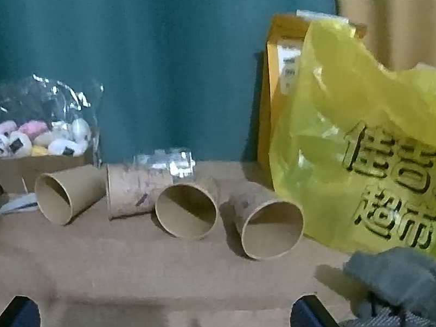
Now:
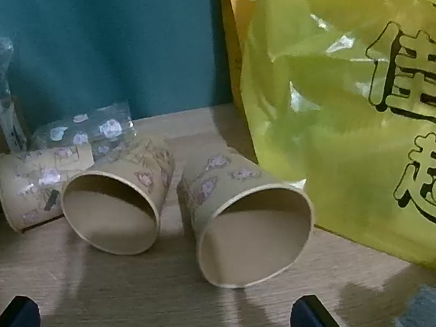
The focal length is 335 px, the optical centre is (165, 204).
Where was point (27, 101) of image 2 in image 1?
[106, 132]
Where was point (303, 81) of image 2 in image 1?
[307, 150]
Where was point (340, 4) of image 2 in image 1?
[333, 109]
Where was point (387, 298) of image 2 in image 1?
[344, 274]
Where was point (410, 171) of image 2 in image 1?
[362, 204]
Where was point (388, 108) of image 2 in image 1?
[353, 169]
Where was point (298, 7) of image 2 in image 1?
[310, 108]
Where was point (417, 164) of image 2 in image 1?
[366, 201]
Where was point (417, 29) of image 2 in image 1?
[376, 125]
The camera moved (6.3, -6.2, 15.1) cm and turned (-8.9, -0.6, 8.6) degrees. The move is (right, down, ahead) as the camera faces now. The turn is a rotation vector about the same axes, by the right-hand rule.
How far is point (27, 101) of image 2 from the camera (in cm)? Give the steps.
Same point in image 1: (106, 132)
Lens distortion: too large to triangulate
Estimated depth ≈ 41.5 cm
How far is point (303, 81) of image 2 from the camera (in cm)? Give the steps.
Same point in image 1: (307, 150)
Lens distortion: too large to triangulate
Estimated depth ≈ 20.3 cm
